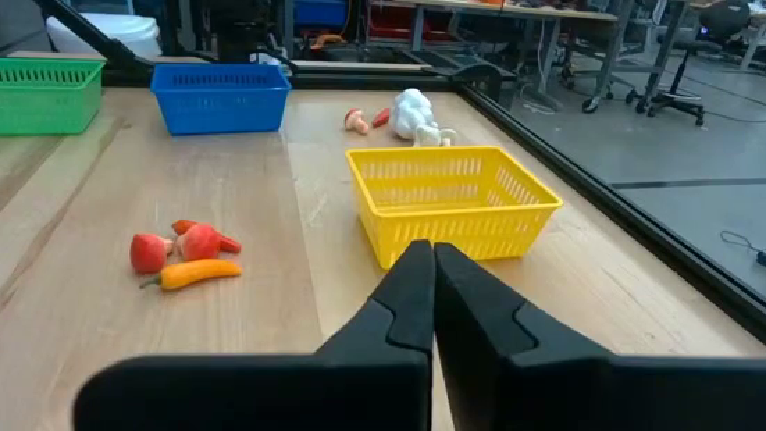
How far does the TCP still need to travel forward to reach the level of the yellow tray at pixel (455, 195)? Round it. Reply in plain English. -> The yellow tray lies ahead of the gripper tips, along the gripper axis, by 30 centimeters.
Checking alignment with the yellow tray: does the arm go left or right? Reply in plain English. -> To reach the yellow tray, the hand has to go right.
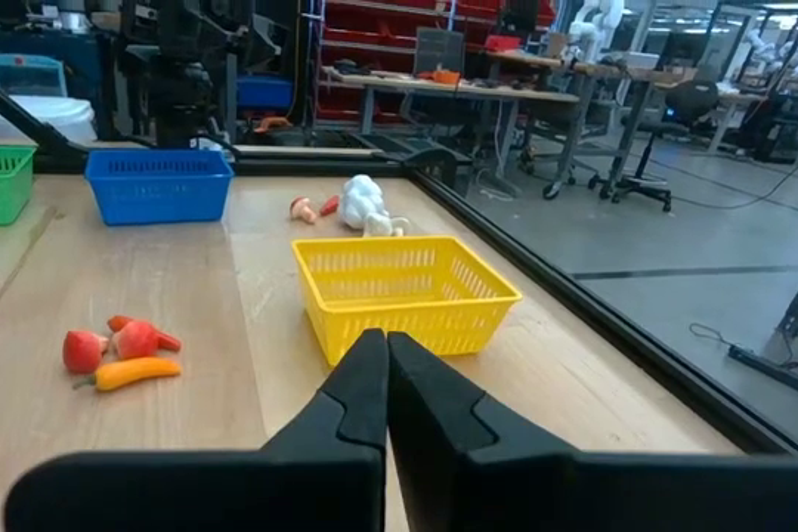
How far does the TCP still need to travel forward to reach the level of the yellow tray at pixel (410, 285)? Round it. Reply in plain English. -> The yellow tray lies ahead of the gripper tips, along the gripper axis, by 30 centimeters.
Checking alignment with the yellow tray: does the arm go left or right? Reply in plain English. -> To reach the yellow tray, the hand has to go right.
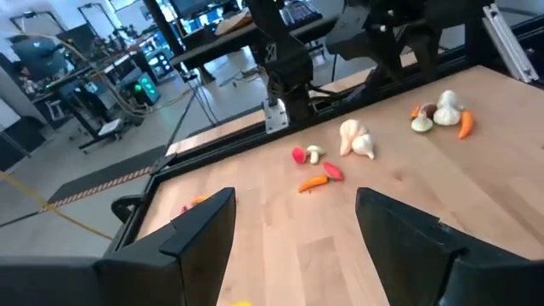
How far does the TCP still need to travel forward to reach the level of the mushroom at pixel (316, 151)? Round it. Reply in plain English. -> The mushroom at pixel (316, 151) lies ahead of the gripper tips, along the gripper axis, by 36 centimeters.
Checking alignment with the mushroom at pixel (316, 151): does the arm go left or right? Reply in plain English. -> To reach the mushroom at pixel (316, 151), the hand has to go right.
